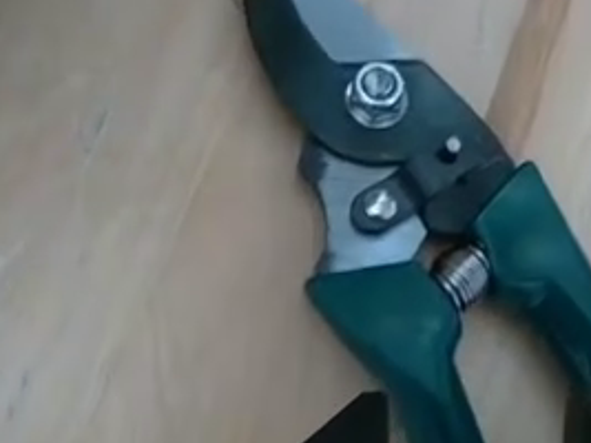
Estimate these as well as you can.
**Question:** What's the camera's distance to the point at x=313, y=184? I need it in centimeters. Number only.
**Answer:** 13.9

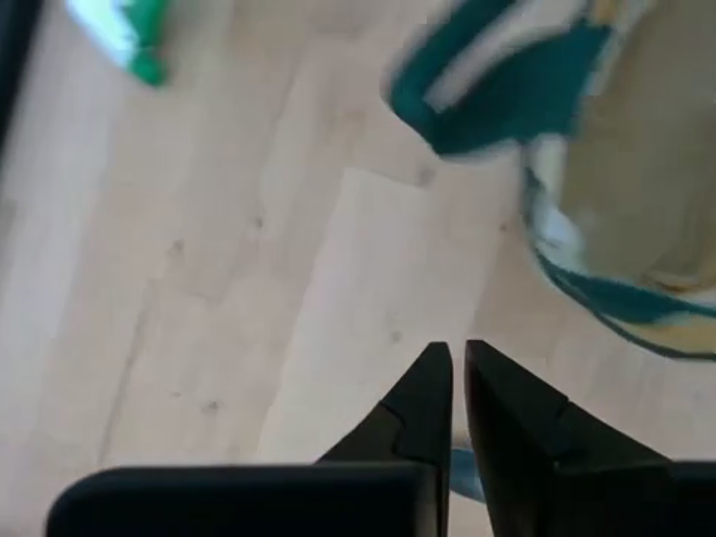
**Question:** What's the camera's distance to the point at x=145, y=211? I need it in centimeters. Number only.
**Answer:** 29.8

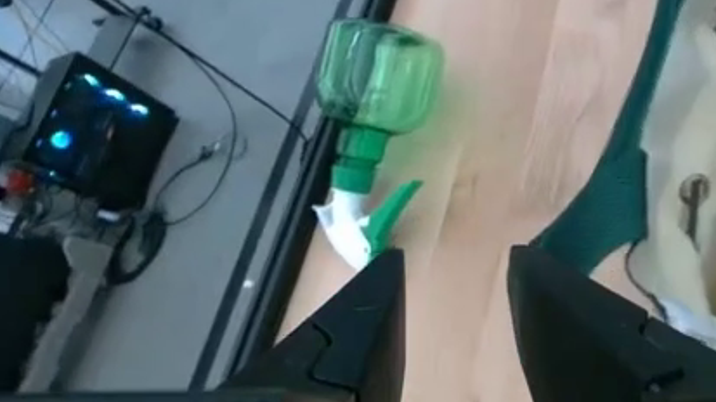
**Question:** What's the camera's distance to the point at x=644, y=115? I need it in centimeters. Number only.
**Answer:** 15.5

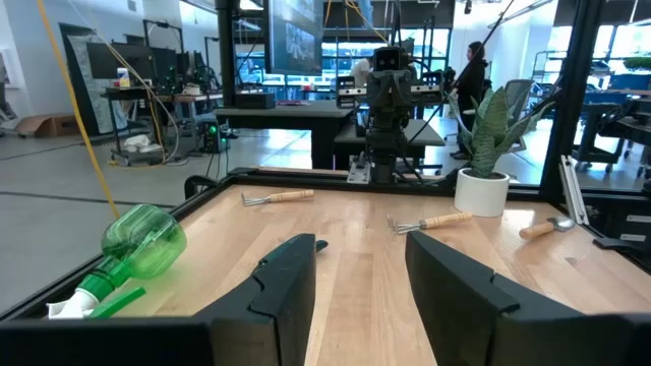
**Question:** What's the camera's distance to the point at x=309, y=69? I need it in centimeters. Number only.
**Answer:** 136.9

